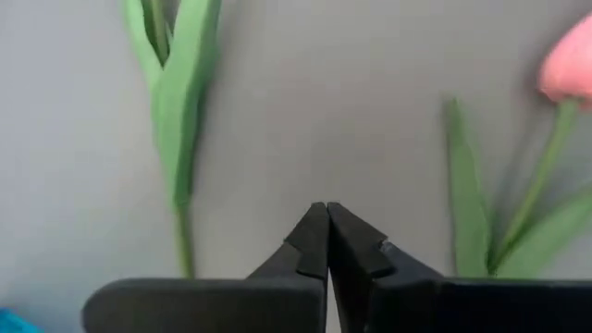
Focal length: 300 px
If you cut the picture in two and binned the half without the leaf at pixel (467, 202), which half, left or right, did you bin?

Left

If you had to nudge the leaf into the gripper's reach, which direction, right or left, in the camera frame would you nudge it?

Left

